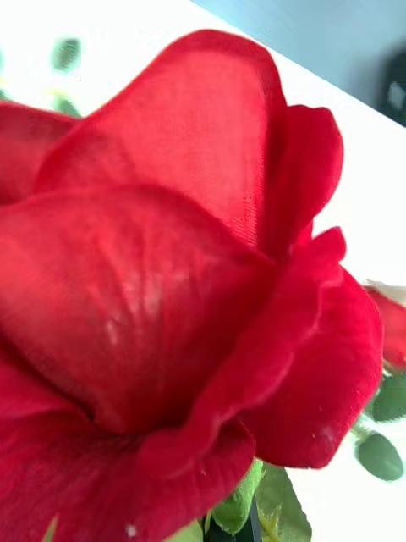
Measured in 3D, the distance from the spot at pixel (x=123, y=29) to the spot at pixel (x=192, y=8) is 67 mm.
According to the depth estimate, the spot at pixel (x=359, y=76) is 1461 mm from the camera.
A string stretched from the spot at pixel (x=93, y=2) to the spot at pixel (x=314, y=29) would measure 1471 mm.
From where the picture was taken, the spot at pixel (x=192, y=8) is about 271 mm away.
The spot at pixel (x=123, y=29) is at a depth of 246 mm.
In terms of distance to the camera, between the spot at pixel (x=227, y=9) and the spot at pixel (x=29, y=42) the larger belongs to the spot at pixel (x=227, y=9).
